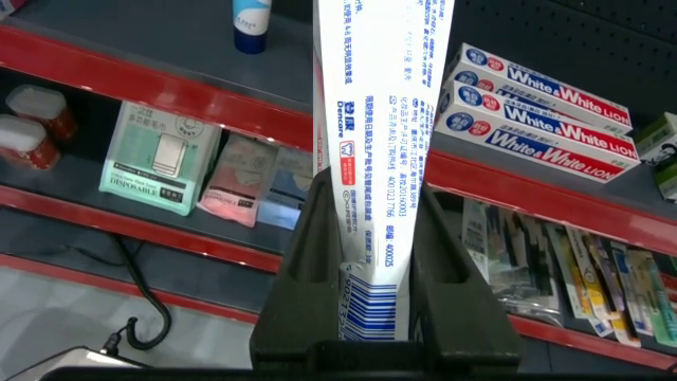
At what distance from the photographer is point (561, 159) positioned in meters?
0.365

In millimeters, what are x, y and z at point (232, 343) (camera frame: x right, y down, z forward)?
(-292, 449, 1044)

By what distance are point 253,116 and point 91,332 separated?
95.3cm

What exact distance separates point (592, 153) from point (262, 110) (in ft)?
1.119

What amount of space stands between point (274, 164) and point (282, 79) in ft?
1.352

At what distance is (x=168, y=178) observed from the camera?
674 millimetres

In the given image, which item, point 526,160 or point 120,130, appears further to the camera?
point 120,130

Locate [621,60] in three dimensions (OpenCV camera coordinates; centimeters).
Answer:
(45.3, -20.6, 53.0)

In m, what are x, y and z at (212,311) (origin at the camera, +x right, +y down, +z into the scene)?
(-0.347, 0.349, 1.028)

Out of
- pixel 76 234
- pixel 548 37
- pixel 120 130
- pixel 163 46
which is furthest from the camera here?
pixel 76 234

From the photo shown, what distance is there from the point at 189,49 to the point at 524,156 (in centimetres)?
36.6

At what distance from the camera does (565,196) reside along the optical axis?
36.9 cm

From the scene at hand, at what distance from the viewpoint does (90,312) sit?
38.43 inches

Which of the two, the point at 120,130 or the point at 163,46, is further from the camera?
the point at 120,130

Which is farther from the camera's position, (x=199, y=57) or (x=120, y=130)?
(x=120, y=130)

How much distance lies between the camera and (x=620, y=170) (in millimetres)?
363

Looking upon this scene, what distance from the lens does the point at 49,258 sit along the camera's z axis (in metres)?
0.934

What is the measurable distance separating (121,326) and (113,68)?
894mm

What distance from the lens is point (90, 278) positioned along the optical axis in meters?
0.958

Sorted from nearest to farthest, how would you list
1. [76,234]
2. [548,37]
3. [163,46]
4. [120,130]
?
1. [163,46]
2. [548,37]
3. [120,130]
4. [76,234]

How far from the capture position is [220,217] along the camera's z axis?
710 mm

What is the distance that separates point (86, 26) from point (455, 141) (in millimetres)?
383

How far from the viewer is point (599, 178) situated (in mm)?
377
